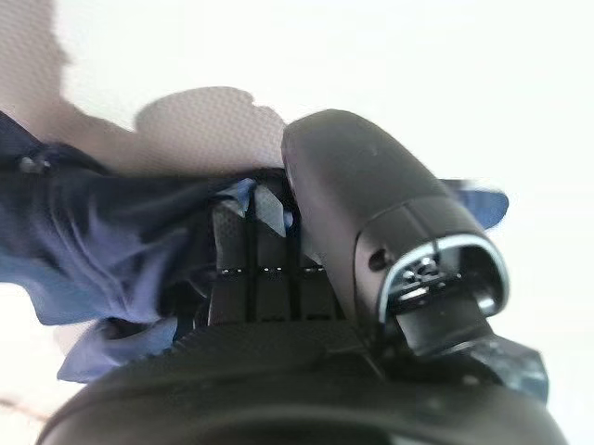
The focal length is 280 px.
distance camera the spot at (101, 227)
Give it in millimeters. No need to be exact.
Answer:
Roughly 125 millimeters
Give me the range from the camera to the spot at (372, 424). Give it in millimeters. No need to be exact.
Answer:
Roughly 41 millimeters
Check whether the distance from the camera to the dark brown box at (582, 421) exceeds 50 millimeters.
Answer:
The camera can't see the dark brown box from here.
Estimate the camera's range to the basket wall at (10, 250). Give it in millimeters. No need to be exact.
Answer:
The camera can't see the basket wall from here.
